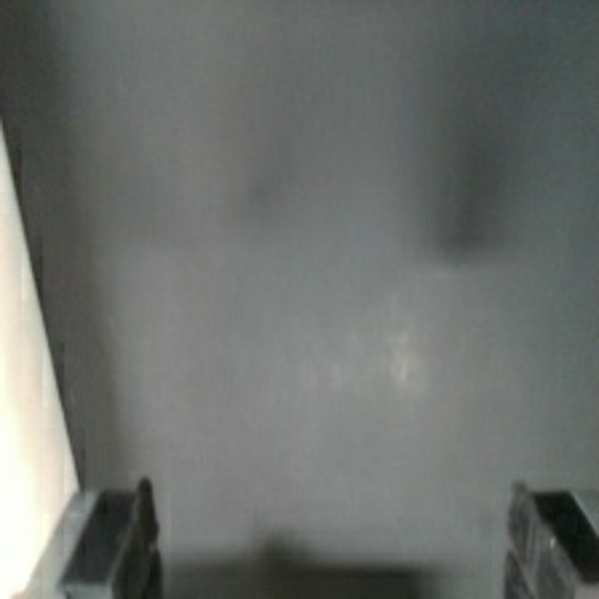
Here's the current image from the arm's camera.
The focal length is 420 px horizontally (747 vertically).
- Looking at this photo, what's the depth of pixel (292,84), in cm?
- 9.0cm
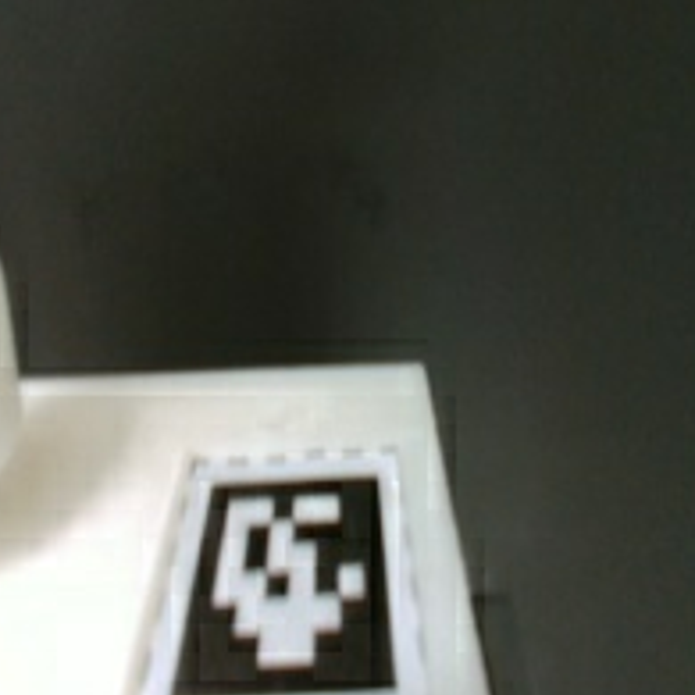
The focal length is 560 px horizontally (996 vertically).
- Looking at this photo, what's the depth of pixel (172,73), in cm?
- 12.5cm
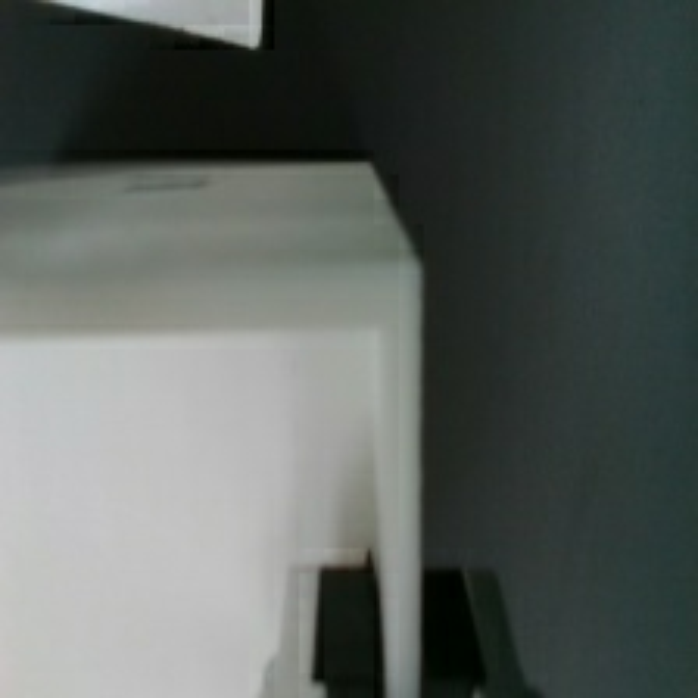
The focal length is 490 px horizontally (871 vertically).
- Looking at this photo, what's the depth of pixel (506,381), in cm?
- 18.5cm
